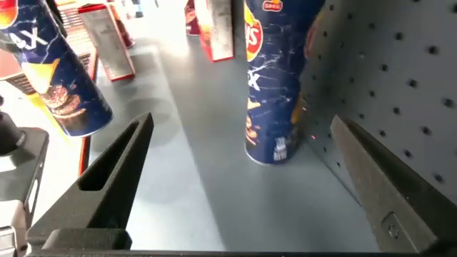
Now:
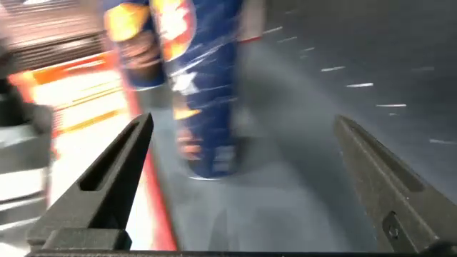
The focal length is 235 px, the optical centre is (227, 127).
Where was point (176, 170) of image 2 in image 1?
hidden
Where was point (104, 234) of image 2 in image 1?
on the gripper
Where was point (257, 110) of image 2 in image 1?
[202, 150]
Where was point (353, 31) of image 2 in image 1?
hidden
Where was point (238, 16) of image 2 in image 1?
moved
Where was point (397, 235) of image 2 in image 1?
on the gripper
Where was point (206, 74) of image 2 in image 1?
moved
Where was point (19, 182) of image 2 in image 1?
out of view
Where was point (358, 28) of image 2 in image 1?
hidden
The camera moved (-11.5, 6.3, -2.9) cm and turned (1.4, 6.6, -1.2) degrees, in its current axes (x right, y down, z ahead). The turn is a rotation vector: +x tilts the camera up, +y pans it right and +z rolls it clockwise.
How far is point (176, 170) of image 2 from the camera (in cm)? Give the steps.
Match in image 1: hidden, so can't triangulate
Depth ≈ 26.8 cm
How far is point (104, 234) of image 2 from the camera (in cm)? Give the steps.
Match in image 1: it moves with the camera, so can't triangulate
Depth ≈ 6.2 cm
